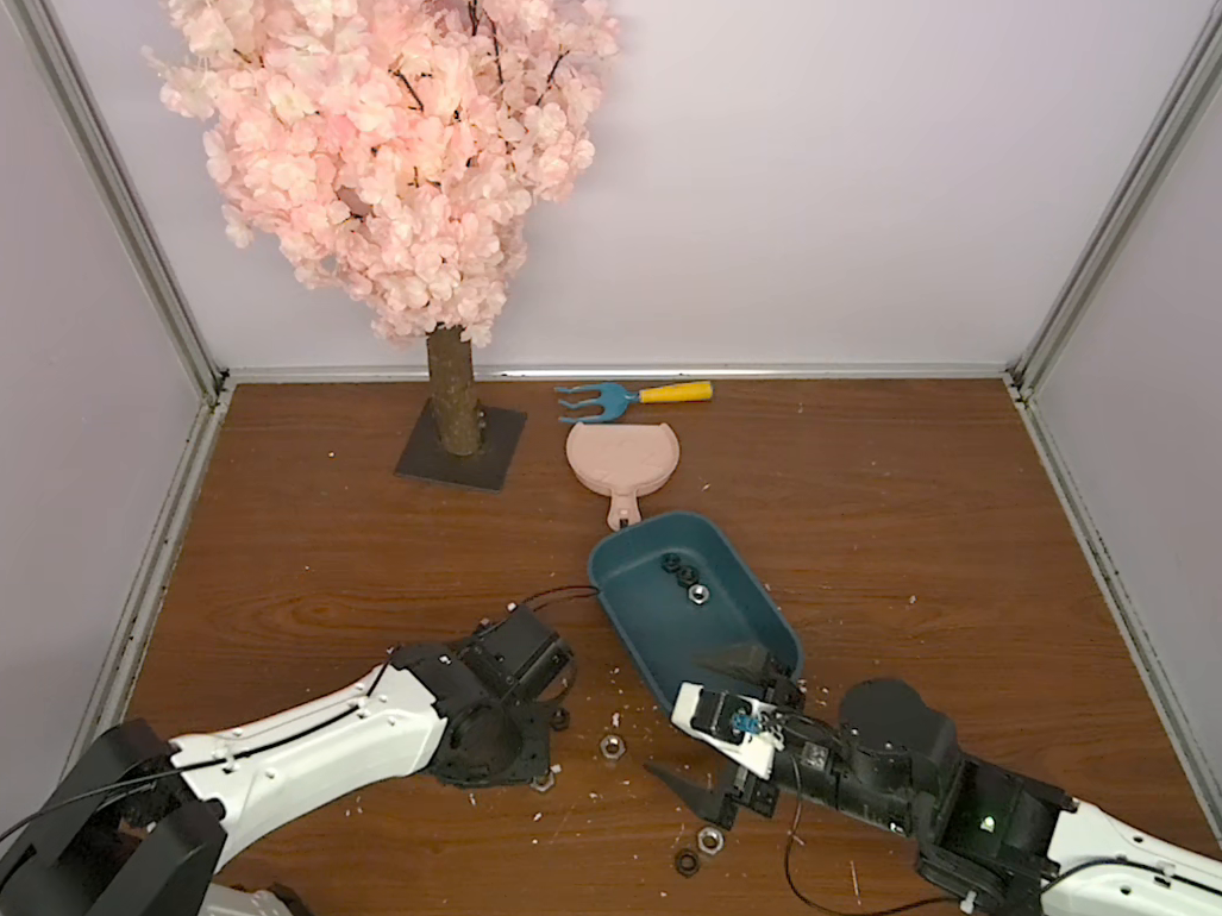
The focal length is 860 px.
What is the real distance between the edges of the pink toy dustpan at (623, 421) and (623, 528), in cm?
17.8
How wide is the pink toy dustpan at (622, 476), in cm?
13.0
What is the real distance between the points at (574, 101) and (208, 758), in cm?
64.1
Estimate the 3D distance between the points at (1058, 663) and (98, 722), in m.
1.074
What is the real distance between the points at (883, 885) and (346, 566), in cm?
66.8
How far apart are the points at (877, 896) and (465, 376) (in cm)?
69.9
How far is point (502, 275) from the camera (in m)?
0.903
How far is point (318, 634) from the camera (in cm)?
98.6
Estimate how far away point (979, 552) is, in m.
1.051
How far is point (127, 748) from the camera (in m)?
0.459
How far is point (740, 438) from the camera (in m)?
1.154
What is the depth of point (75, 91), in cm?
91.3
